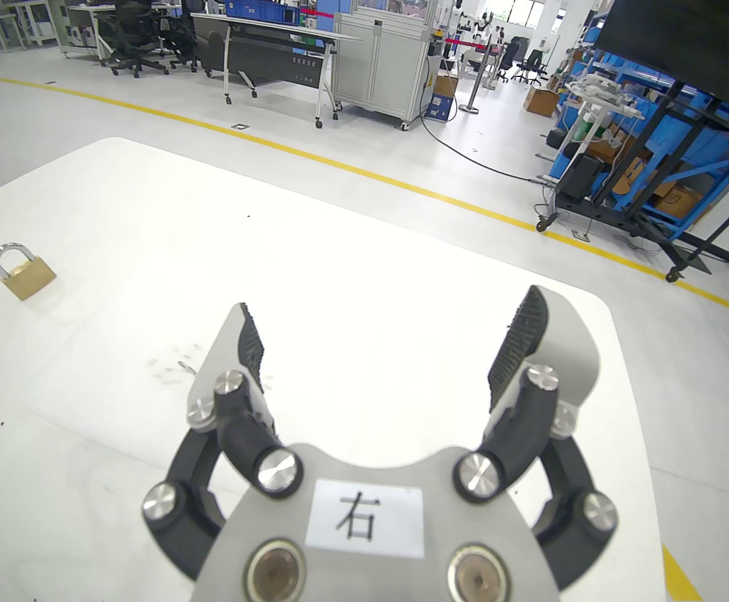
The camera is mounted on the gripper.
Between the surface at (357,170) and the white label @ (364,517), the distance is 241 cm.
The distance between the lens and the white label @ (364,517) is 5 cm.
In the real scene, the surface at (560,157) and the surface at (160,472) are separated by 333 cm, point to point.
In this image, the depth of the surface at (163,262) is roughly 33 cm.
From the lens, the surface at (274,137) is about 243 cm away.
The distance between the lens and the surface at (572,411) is 8 cm.
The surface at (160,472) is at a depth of 20 cm.
